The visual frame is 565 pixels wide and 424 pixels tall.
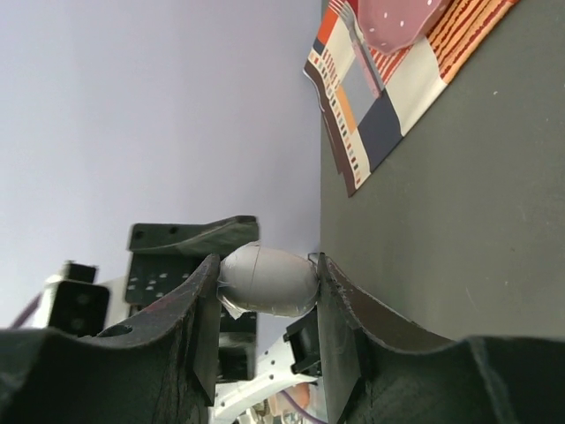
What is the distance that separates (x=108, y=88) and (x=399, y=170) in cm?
53.3

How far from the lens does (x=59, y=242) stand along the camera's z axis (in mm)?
644

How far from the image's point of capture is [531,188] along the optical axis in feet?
1.006

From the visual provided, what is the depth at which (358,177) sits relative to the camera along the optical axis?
0.582 metres

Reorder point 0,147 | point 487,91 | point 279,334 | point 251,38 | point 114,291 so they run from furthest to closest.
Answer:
point 279,334 → point 251,38 → point 0,147 → point 487,91 → point 114,291

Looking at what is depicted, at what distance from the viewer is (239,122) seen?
0.716 meters

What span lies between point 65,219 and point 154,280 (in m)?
0.493

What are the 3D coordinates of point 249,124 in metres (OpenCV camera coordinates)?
(-0.069, -0.188, 0.723)

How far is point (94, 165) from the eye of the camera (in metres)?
0.642

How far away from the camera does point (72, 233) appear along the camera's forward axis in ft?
2.129

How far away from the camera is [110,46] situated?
620 millimetres

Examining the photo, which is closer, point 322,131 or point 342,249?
point 342,249

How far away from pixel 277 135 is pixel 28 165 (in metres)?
0.470

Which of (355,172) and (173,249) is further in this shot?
(355,172)

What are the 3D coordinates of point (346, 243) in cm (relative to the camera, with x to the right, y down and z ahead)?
(11.9, 5.3, 64.2)

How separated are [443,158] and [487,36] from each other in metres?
0.129

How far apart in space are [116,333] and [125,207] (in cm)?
66.3

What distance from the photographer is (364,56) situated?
0.538 meters

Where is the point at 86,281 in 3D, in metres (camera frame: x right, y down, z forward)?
(-0.152, 0.051, 0.266)

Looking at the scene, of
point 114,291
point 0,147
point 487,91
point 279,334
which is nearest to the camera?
point 114,291

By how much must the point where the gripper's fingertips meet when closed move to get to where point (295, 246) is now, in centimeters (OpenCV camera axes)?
(3.4, 5.2, 65.3)

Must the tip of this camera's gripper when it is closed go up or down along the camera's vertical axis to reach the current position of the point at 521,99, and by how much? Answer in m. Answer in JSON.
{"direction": "up", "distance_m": 0.125}

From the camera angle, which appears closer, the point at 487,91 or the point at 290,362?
the point at 487,91

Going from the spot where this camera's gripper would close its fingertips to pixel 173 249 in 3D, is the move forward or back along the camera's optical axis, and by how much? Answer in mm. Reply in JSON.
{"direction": "forward", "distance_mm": 102}

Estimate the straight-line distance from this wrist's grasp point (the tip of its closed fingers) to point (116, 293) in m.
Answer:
0.181

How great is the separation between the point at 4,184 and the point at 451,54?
0.720 metres

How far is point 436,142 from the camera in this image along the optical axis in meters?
0.412
